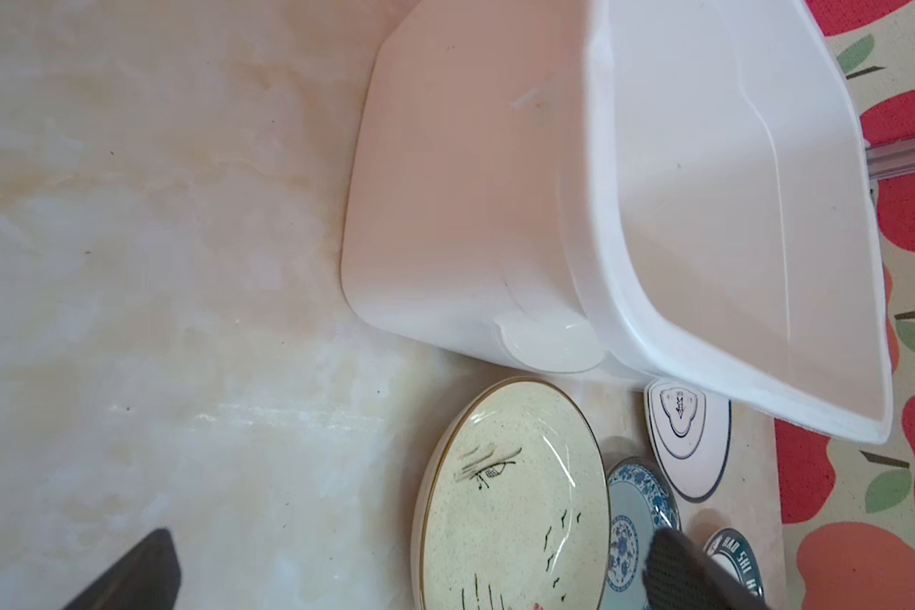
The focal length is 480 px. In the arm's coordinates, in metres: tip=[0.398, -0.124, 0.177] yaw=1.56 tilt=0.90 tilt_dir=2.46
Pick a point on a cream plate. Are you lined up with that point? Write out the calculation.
Cream plate: pixel (509, 546)
Where the gripper would land, going straight down: (198, 452)
Gap right in the picture ≈ 0.198 m
Gap up in the picture ≈ -0.073 m
Picture right, in the arm's axes = (cos(yaw), sin(yaw)) = (cos(1.56), sin(1.56)) = (0.011, 1.000)
Picture up, in the arm's axes = (-sin(yaw), cos(yaw)) = (-1.000, 0.011)
Move = gap right * picture right + gap up * picture up = 0.198 * (0.011, 1.000) + (-0.073) * (-1.000, 0.011) = (0.075, 0.197) m
New position = tip + move = (0.398, -0.124) + (0.075, 0.197) = (0.473, 0.073) m
Length of the move = sqrt(0.075^2 + 0.197^2) = 0.211 m
Lined up (within 0.02 m)? 0.211 >= 0.02, so no
